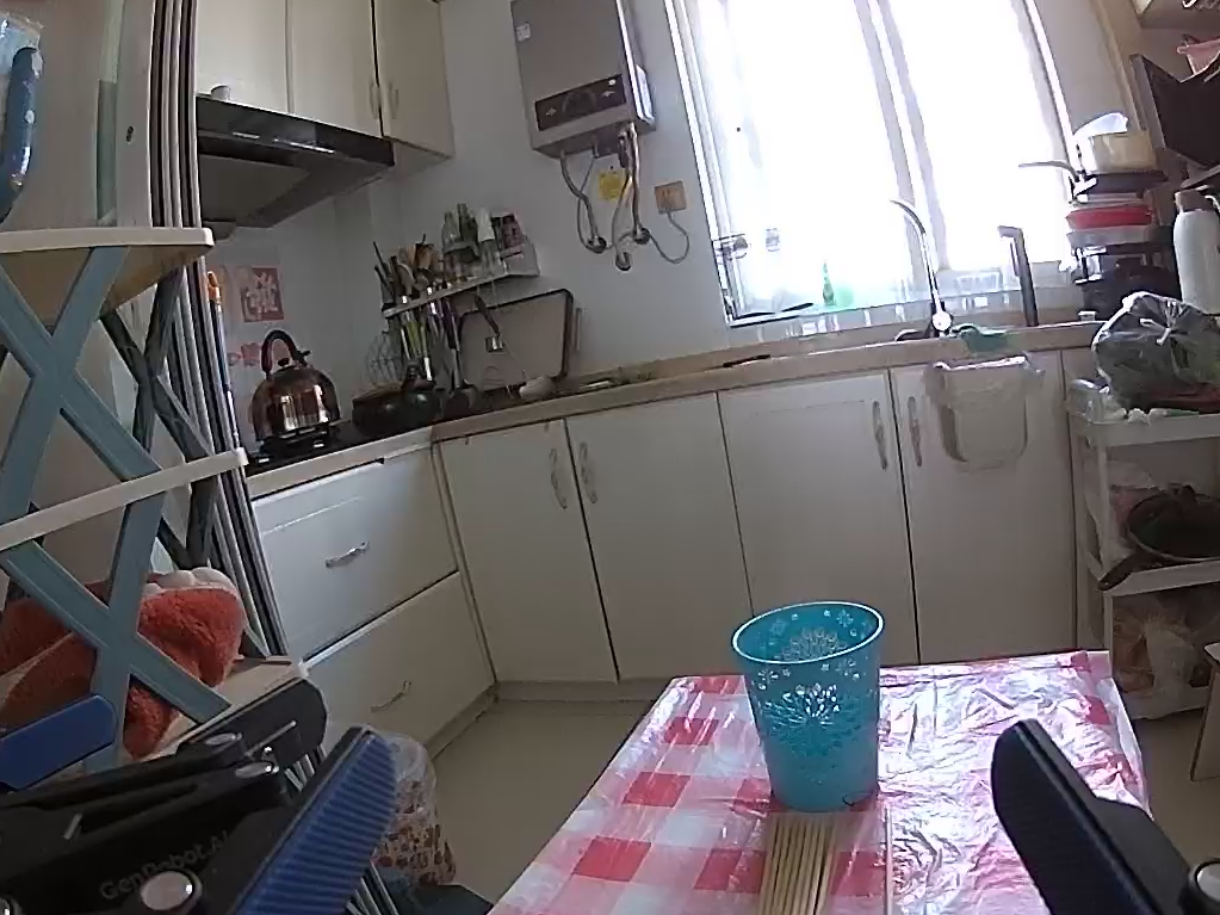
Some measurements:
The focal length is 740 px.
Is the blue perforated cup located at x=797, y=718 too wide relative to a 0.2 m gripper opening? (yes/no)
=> No.
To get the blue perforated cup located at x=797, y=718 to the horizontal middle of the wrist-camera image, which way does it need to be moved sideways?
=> Left.
